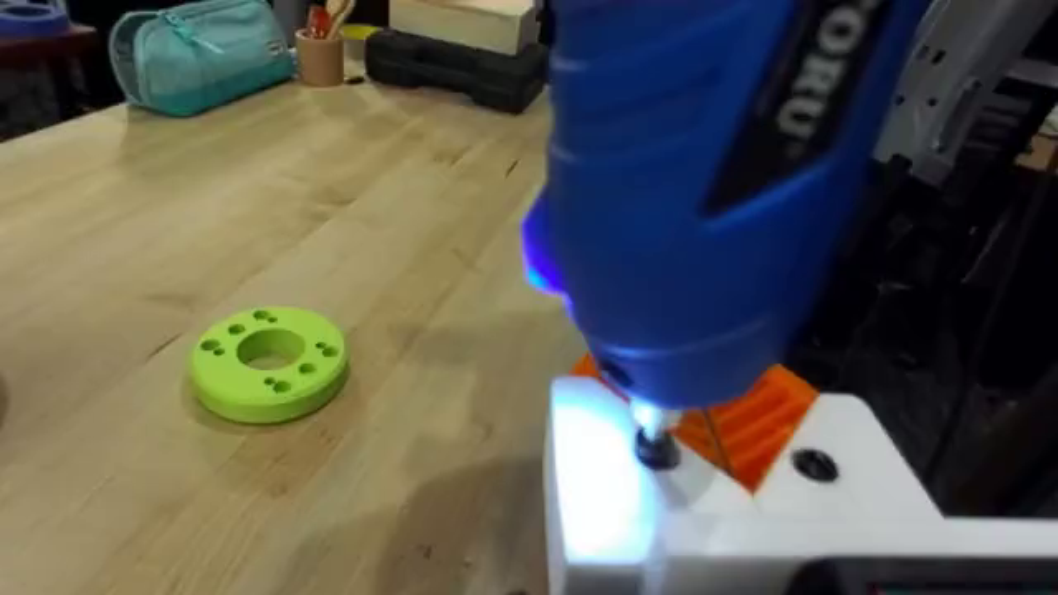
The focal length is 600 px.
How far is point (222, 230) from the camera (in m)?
0.486
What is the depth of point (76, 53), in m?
1.157
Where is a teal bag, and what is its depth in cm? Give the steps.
Location: (200, 58)
Edge pixels: (114, 71), (287, 43)
Apparent span = sqrt((287 - 114)^2 + (71 - 43)^2) = 175 px
Physical span ≈ 19.9 cm
Distance = focal length * physical span / apparent span = 600 * 19.9 / 175 = 68.2 cm
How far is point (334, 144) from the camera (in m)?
0.646
